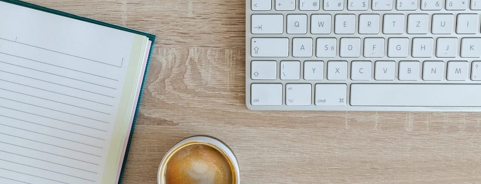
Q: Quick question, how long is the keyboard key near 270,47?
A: 3.0 cm
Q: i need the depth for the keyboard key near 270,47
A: 37.6 cm
